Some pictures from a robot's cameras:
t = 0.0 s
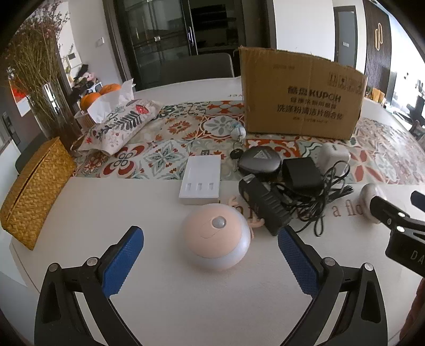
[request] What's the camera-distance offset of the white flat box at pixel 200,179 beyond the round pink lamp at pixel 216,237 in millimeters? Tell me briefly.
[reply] Looks like 70 millimeters.
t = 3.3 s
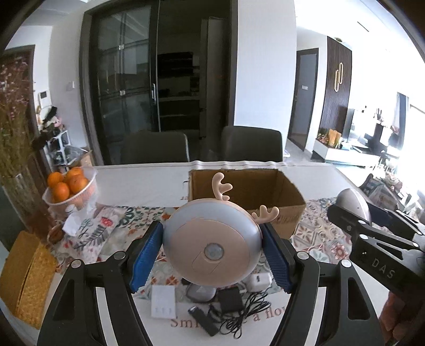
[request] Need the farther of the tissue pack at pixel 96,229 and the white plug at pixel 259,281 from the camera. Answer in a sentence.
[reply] The tissue pack is further away.
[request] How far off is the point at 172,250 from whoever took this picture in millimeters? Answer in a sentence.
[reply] The camera is 94 millimeters from the point at 172,250.
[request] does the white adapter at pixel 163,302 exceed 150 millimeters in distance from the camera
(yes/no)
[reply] yes
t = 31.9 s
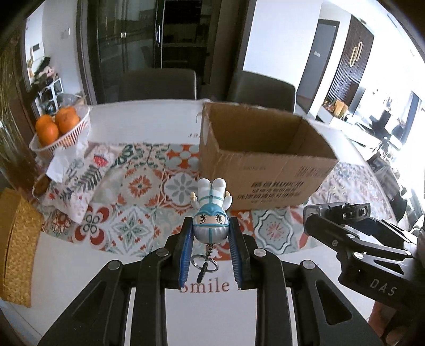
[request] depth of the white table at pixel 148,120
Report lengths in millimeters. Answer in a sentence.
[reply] It's about 493 millimeters away.
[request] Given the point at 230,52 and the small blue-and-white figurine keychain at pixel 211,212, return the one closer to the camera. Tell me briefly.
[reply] The small blue-and-white figurine keychain at pixel 211,212, I think.
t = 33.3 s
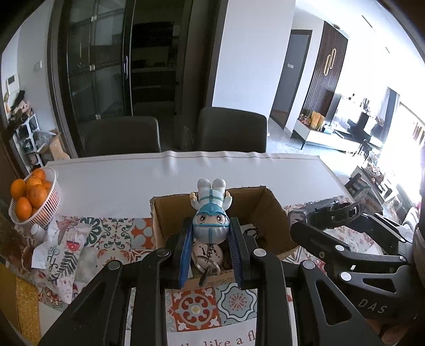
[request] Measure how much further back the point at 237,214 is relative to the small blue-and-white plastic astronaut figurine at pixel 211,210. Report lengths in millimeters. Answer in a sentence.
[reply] I'd say 267 millimeters.
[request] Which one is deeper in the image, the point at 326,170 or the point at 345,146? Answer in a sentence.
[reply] It's the point at 345,146.
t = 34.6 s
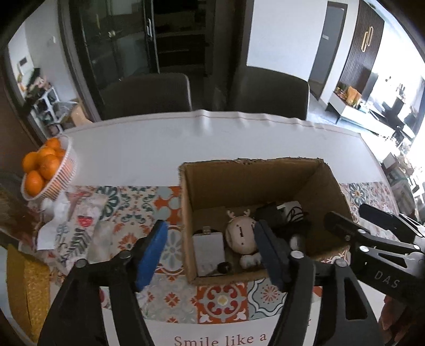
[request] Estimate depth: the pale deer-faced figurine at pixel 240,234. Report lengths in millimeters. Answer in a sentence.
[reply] It's roughly 267 millimeters from the lens.
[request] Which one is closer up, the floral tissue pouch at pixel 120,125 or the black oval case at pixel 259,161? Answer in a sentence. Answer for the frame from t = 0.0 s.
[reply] The nearer one is the black oval case.
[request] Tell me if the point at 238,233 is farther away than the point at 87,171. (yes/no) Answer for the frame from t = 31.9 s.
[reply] no
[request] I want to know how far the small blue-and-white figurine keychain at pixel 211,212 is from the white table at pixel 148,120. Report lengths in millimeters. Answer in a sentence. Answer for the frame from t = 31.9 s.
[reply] I'd say 491 millimeters.
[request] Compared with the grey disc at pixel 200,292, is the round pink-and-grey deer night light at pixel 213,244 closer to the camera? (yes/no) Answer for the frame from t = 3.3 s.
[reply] yes
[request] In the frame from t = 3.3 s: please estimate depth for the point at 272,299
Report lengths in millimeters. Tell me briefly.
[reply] Maybe 261 millimeters.
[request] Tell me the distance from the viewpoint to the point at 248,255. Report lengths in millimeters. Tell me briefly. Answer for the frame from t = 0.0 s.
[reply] Roughly 151 millimeters from the viewpoint.
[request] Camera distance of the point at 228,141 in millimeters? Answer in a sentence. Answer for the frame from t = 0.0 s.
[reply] The point at 228,141 sits about 280 millimeters away.
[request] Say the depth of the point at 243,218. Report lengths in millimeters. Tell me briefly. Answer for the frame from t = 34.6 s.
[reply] Around 290 millimeters.
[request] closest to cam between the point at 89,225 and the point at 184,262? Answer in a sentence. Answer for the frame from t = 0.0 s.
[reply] The point at 184,262 is the nearer one.
